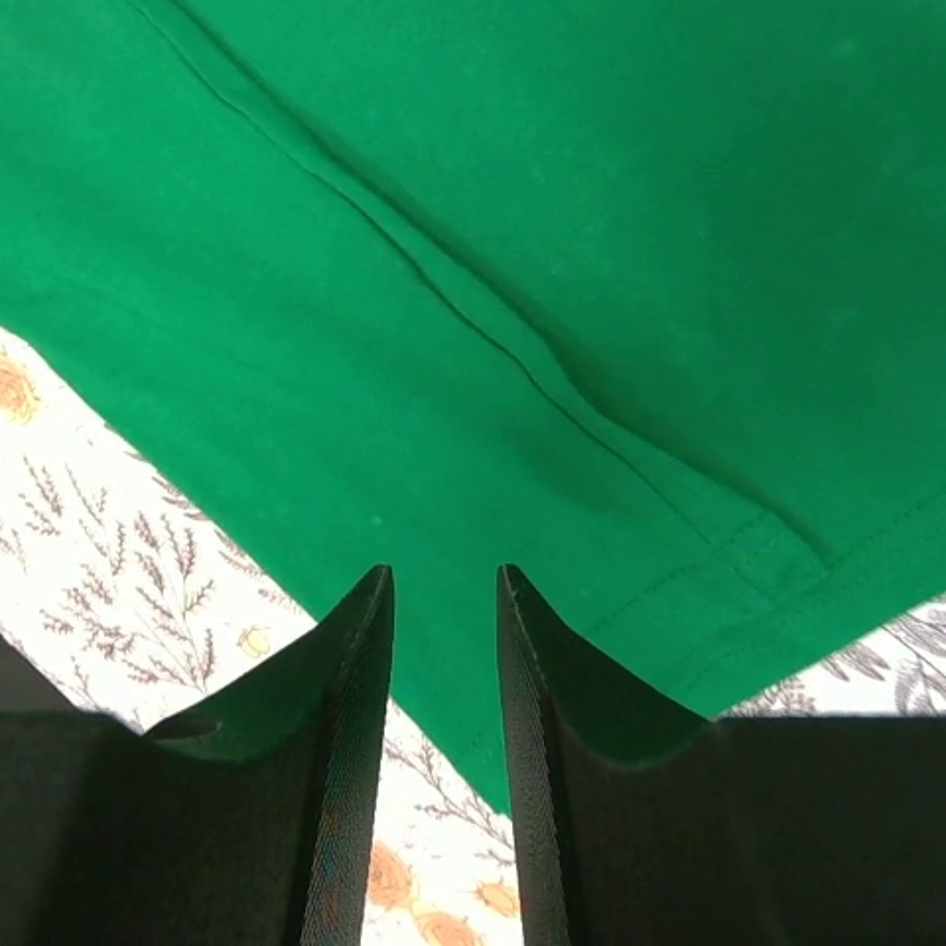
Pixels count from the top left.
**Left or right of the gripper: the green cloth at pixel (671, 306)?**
Right.

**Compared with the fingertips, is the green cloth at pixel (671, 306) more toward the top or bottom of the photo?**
Top.

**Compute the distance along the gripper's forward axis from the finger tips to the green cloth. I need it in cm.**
5.4 cm.

